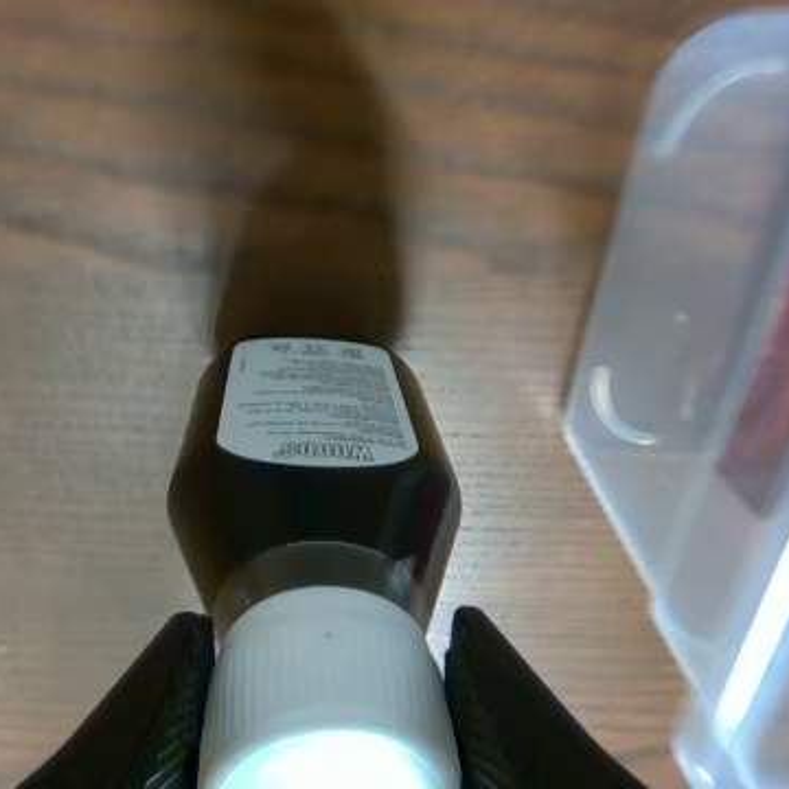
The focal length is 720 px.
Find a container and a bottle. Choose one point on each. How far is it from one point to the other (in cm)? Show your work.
Container: pixel (783, 402), depth ≈ 17.3 cm
Bottle: pixel (312, 492), depth ≈ 12.1 cm
Difference across the image ≈ 11.6 cm
Depth difference = 17.3 − 12.1 = 5.2 cm
Straight-line distance = √(difference across the image² + depth difference²) = √(11.6² + 5.2²) = 12.7 cm
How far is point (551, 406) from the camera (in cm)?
19.6
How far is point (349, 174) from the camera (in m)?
0.164
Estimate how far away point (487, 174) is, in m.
0.165
